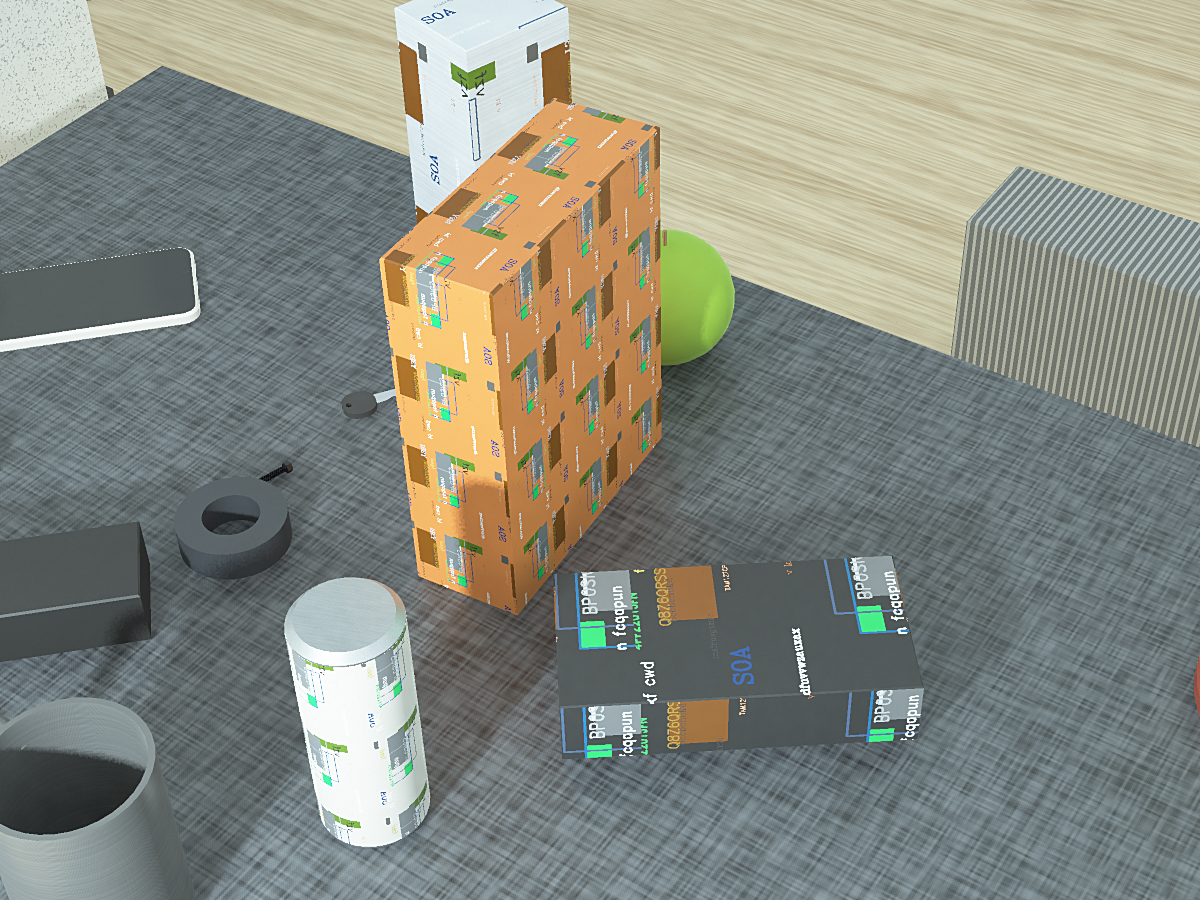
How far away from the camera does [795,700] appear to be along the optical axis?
926mm

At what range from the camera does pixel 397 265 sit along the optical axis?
35.50 inches

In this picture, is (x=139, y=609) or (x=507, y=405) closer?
(x=507, y=405)

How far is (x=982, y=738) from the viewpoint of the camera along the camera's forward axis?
3.118ft

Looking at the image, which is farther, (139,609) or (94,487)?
(94,487)

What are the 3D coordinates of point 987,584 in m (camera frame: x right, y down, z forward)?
(0.206, 0.072, 1.029)

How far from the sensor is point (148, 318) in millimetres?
1211

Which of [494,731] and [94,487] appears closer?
[494,731]

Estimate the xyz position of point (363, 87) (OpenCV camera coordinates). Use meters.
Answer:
(-0.379, -0.580, 3.095)

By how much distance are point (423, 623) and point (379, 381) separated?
0.677 feet

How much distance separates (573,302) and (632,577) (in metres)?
0.144

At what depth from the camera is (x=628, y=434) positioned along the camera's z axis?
3.536ft

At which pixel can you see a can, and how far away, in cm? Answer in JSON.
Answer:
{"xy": [359, 710], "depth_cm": 84.2}

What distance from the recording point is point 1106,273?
215.1 centimetres

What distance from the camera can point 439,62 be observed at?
111.7 cm

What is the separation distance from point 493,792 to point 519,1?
47.1cm

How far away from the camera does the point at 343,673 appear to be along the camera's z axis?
0.825 metres

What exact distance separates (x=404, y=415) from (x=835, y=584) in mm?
233
